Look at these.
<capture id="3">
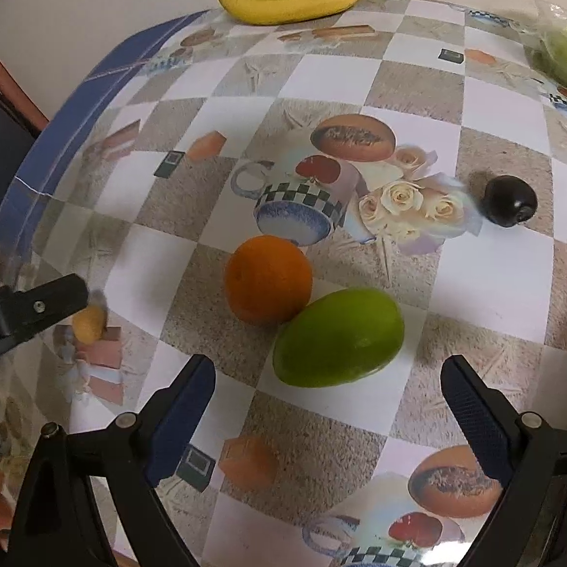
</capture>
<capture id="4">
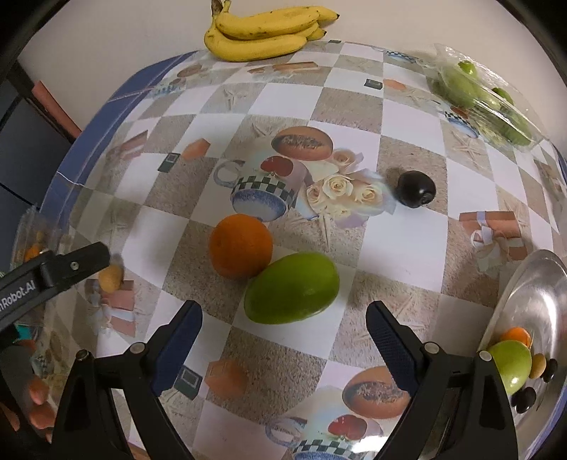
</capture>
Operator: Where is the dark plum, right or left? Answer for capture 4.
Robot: right
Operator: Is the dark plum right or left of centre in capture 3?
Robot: right
